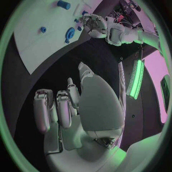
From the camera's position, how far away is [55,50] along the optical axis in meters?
0.211

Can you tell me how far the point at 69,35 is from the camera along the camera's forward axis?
19.5cm
